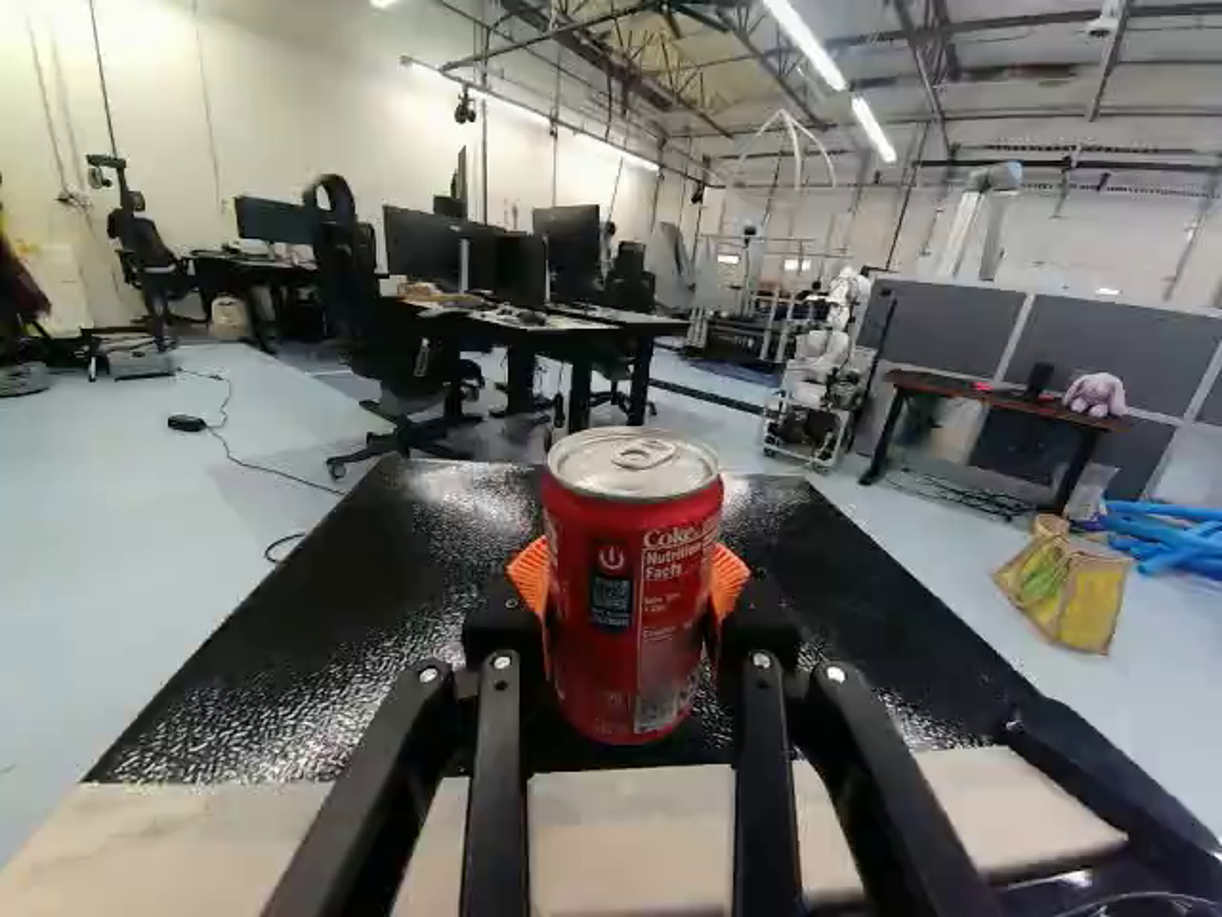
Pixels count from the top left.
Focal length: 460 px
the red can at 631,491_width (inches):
2
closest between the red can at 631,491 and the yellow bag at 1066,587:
red can
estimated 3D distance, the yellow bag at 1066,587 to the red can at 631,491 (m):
2.14
